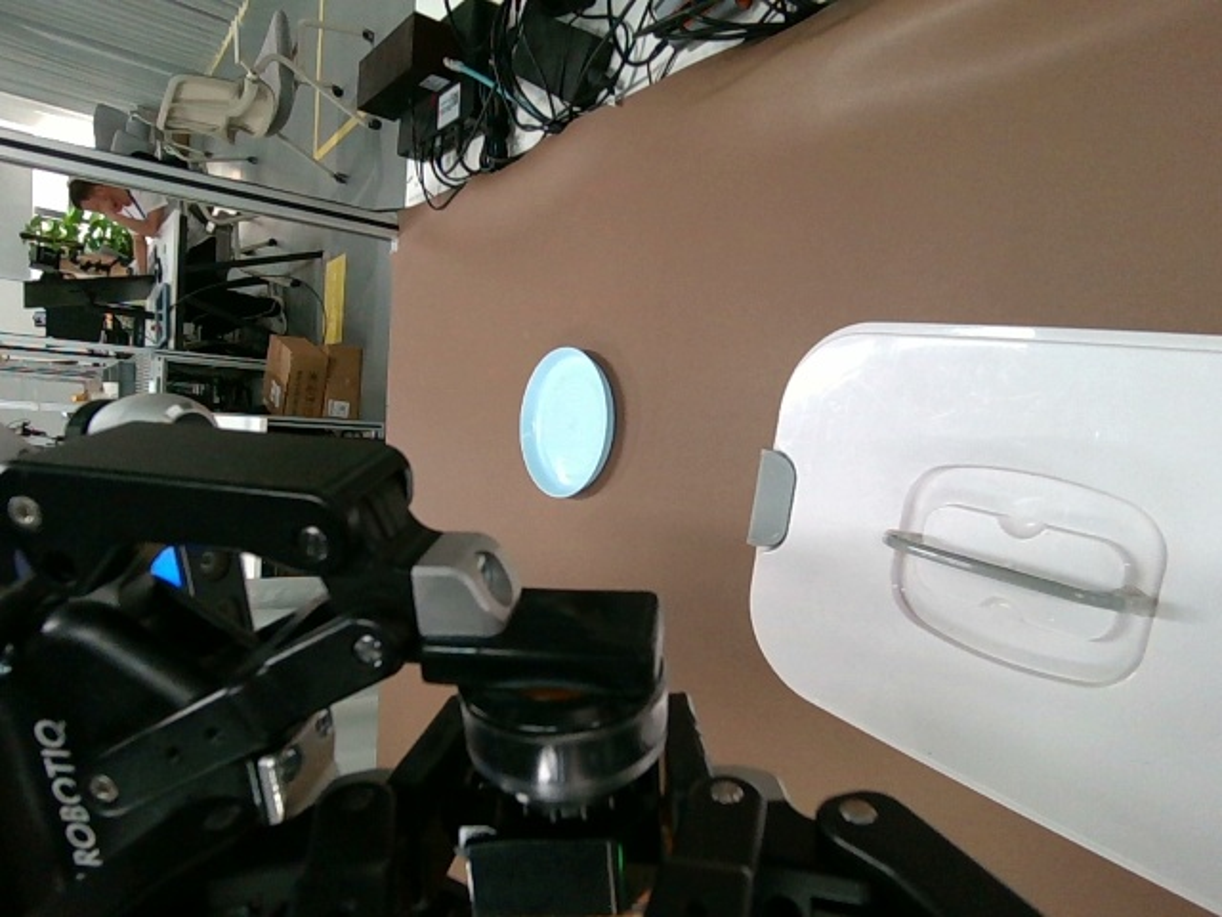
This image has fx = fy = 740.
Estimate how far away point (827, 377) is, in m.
0.456
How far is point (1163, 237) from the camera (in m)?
0.450
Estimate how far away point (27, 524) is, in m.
0.128
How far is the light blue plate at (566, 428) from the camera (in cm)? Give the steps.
Physical span ≈ 18.2 cm
Edge pixels: (567, 348), (567, 495)
Span in the image = 495 - 348 = 147 px
Depth = focal length * physical span / span in the image = 740 * 18.2 / 147 = 91.6 cm
